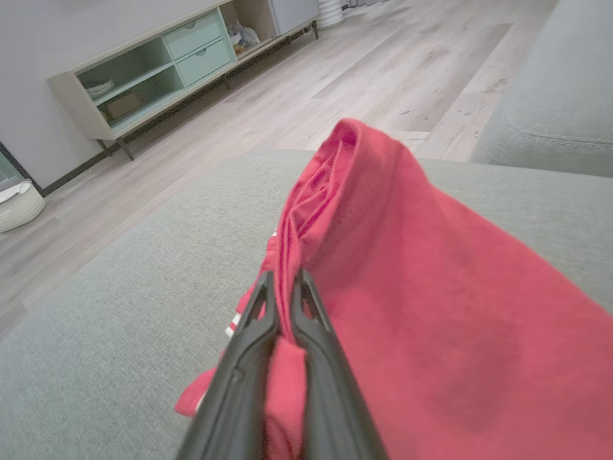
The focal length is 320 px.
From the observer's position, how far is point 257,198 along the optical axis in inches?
14.47

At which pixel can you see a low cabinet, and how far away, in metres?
[159, 71], 1.812 metres

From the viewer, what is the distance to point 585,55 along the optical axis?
473 millimetres

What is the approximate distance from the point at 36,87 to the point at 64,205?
67.5 cm

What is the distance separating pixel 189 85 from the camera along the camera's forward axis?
6.356 ft

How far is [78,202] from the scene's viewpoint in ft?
5.09

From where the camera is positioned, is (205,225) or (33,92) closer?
(205,225)

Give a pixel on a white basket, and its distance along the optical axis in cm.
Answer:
(9, 206), 151.0 cm

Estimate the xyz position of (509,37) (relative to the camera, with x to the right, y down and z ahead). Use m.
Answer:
(0.982, -0.934, 1.638)

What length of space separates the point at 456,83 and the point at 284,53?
1.74 m

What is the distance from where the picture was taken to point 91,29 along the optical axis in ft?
5.73

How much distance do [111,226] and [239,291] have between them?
1242mm

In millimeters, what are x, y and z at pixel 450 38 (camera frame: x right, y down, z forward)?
(790, -1056, 1856)

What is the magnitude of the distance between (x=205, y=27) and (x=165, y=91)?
45.2cm

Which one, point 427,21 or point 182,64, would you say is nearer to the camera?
point 182,64

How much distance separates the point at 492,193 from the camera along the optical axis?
27.9cm

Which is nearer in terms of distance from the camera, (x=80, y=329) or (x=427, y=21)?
(x=80, y=329)

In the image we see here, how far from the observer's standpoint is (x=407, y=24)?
7.680 ft

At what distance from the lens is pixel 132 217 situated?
1.25 m
